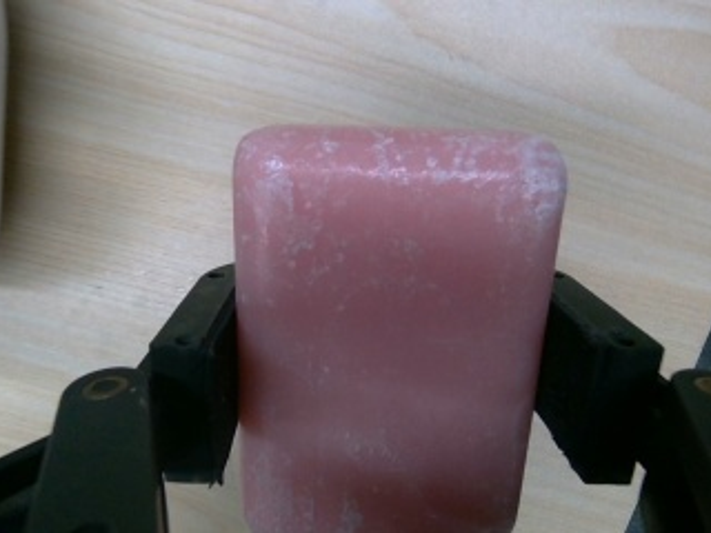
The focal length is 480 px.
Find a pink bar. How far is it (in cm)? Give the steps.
Location: (398, 220)
Opposite edges: (241, 329), (541, 329)
Size in pixels = 541 - 241 = 300 px
Real size ≈ 4.8 cm
Depth = focal length × real size / size in pixels = 480 × 4.8 / 300 = 7.7 cm
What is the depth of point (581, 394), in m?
0.074
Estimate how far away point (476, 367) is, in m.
0.077
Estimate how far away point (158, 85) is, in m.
0.149
